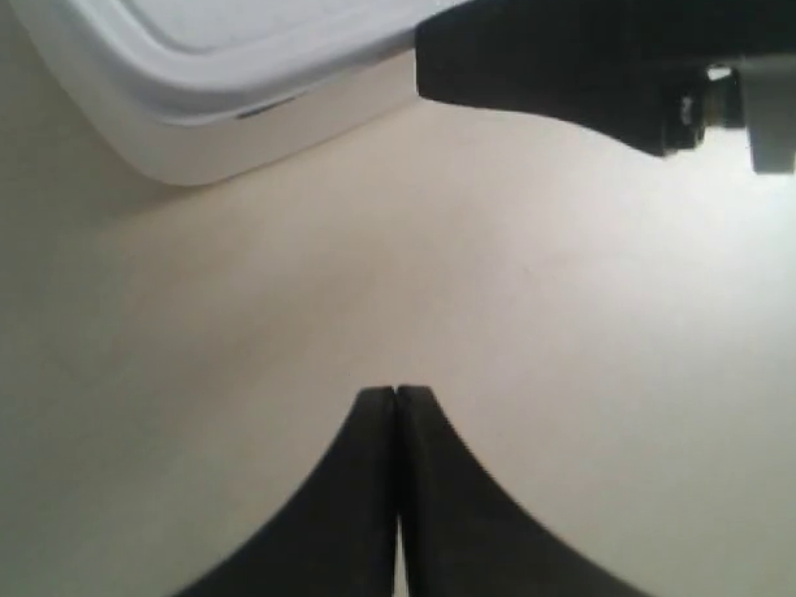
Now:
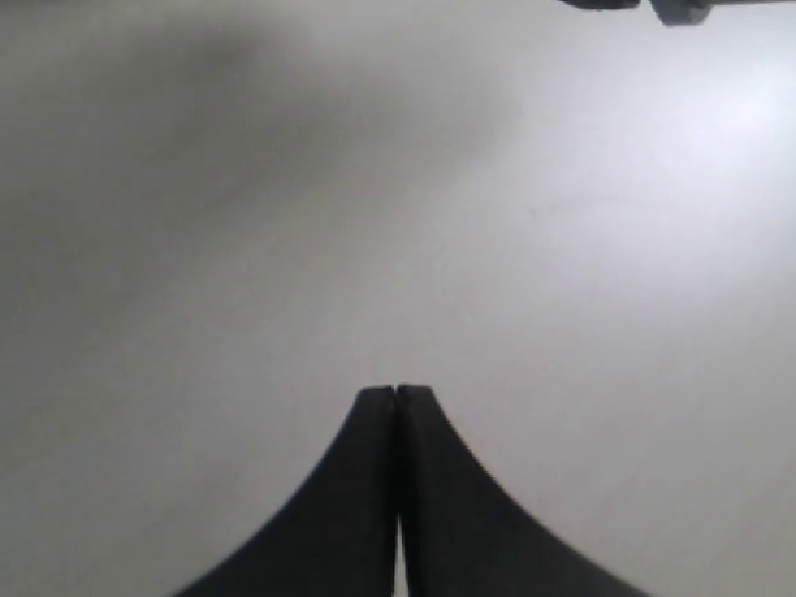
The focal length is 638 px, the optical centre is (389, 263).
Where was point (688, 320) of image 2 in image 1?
[688, 373]
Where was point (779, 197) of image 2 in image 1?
[782, 243]
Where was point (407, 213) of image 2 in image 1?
[391, 271]
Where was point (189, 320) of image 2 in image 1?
[167, 386]
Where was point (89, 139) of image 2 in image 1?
[74, 210]
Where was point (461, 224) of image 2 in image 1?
[446, 280]
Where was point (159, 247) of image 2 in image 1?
[139, 313]
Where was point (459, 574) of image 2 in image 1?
on the gripper
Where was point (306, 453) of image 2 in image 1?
hidden
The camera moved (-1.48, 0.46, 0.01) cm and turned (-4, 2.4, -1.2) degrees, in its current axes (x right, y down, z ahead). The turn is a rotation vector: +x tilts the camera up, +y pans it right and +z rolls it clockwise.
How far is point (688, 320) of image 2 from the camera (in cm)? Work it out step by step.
In image 1: (688, 373)
Lens distortion: small
Without the rotation = (688, 373) rotated by (4, -2.4, 1.2) degrees = (651, 332)
Disparity in x = 651 - 688 = -37 px
Pixels from centre = 651 - 389 = 262 px
Depth = (focal length * move right - pixels from centre * move ahead) / disparity = (638 * (-1.48) - 262 * 0.01) / (-37) = (-944.24 - 2.62) / (-37) = -946.86 / (-37) = 25.6 cm
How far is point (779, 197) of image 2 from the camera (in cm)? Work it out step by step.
In image 1: (782, 243)
Lens distortion: small
Without the rotation = (782, 243) rotated by (4, -2.4, 1.2) degrees = (748, 207)
Disparity in x = 748 - 779 = -31 px
Pixels from centre = 748 - 389 = 359 px
Depth = (focal length * move right - pixels from centre * move ahead) / disparity = (638 * (-1.48) - 359 * 0.01) / (-31) = (-944.24 - 3.59) / (-31) = -947.83 / (-31) = 30.6 cm
